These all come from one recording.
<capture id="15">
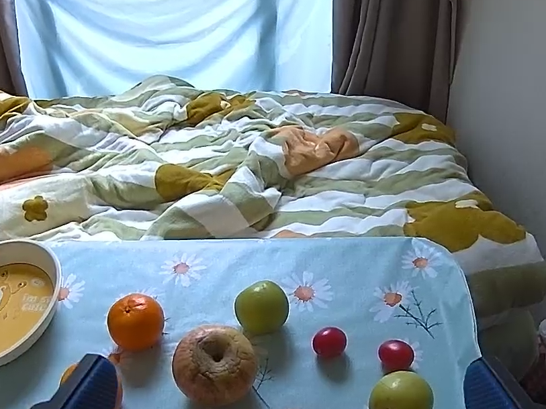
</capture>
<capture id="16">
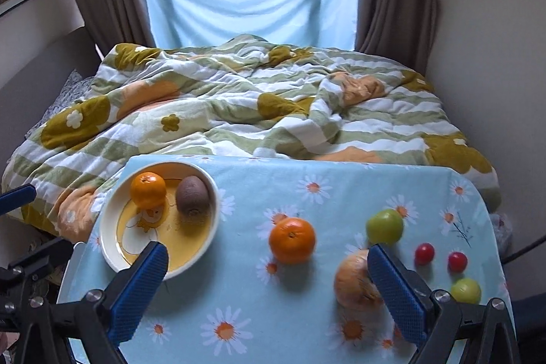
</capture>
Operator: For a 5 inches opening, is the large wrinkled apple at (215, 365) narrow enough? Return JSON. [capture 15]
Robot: {"result": true}
